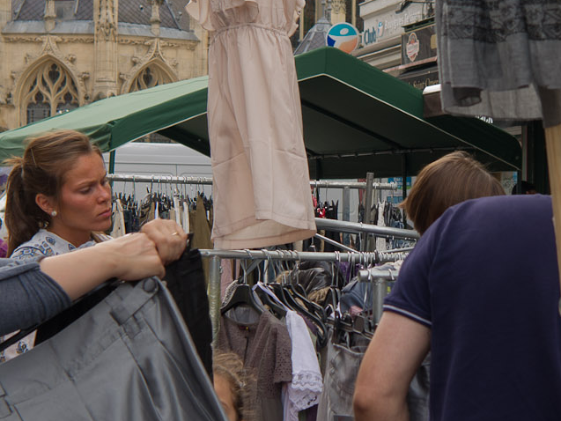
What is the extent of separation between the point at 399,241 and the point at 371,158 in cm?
295

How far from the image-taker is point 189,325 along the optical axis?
9.92 ft

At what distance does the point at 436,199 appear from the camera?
4252mm

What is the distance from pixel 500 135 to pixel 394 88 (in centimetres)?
118

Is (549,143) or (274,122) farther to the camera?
(274,122)

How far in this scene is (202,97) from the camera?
807 centimetres

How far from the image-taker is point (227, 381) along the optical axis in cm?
421

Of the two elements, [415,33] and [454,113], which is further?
[415,33]

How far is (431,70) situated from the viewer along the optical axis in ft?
39.9

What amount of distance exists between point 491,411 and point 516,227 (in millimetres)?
368

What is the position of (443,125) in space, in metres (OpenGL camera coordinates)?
(1.15, 0.60, -8.69)

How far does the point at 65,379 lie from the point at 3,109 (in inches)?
1432

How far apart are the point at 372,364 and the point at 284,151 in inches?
114

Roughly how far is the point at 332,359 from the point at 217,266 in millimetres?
1241

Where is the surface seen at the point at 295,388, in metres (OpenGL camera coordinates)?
(0.06, -0.67, -4.74)

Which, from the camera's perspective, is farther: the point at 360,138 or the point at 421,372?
the point at 360,138

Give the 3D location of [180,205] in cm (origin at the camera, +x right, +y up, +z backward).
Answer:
(-85, 5, -1092)

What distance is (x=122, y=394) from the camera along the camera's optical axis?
7.84ft

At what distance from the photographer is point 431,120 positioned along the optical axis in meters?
8.66

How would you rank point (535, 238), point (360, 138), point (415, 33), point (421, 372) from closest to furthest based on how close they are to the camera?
point (535, 238) < point (421, 372) < point (360, 138) < point (415, 33)

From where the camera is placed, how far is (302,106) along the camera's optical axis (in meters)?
9.26

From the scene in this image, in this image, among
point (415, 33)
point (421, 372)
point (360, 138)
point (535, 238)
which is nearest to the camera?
point (535, 238)

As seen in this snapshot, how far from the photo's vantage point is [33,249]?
3.96m
